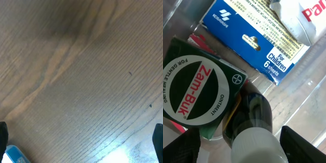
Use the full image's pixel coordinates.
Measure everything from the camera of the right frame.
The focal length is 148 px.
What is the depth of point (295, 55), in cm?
15.1
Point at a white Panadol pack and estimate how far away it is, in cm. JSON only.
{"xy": [307, 18], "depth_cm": 12.5}
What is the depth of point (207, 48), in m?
0.14
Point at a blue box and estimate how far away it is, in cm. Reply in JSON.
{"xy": [248, 38], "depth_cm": 14.0}
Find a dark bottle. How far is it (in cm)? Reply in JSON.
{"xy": [255, 108], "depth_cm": 10.2}
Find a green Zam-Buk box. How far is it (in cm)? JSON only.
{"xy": [194, 91], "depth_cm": 11.2}
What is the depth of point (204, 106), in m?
0.11
